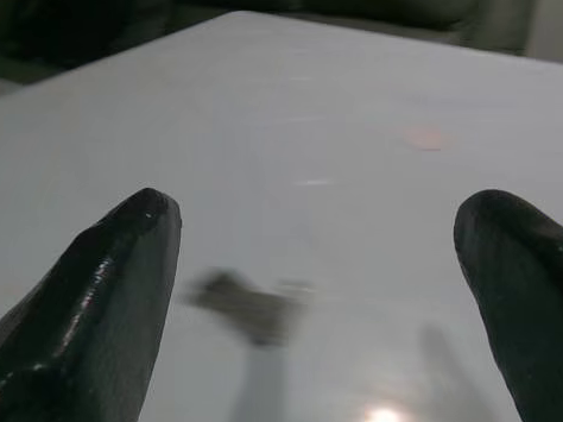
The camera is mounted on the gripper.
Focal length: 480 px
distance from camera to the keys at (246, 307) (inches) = 9.0
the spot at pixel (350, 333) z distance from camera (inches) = 8.6
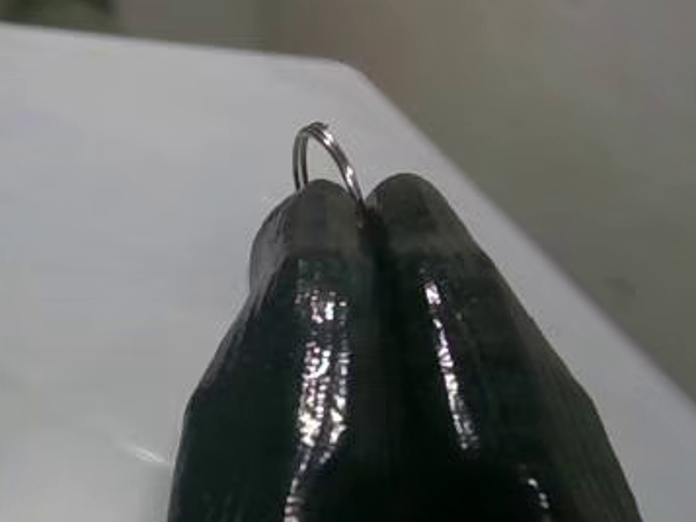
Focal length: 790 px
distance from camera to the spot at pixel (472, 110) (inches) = 34.0
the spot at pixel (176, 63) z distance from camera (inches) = 32.1
